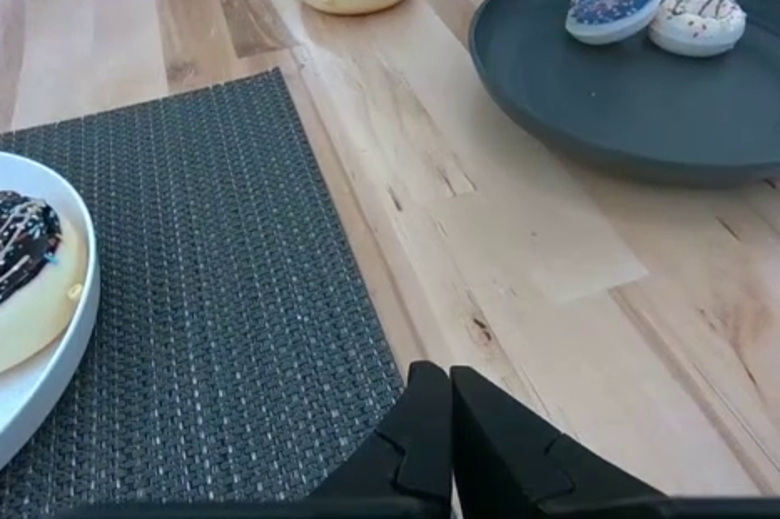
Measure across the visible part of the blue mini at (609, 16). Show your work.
Actual size ≈ 4.5 cm
Endpoints: (567, 16), (653, 16)
Apparent size = 653 − 567 = 86 px
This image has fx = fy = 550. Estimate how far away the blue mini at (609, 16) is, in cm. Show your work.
Depth = focal length × actual size / apparent size = 550 × 4.5 / 86 = 28.8 cm
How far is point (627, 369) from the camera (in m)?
0.190
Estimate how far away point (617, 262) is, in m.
0.219
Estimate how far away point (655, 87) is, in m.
0.282
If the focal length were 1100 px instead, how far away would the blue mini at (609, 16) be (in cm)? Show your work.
Depth = focal length × actual size / apparent size = 1100 × 4.5 / 86 = 57.6 cm
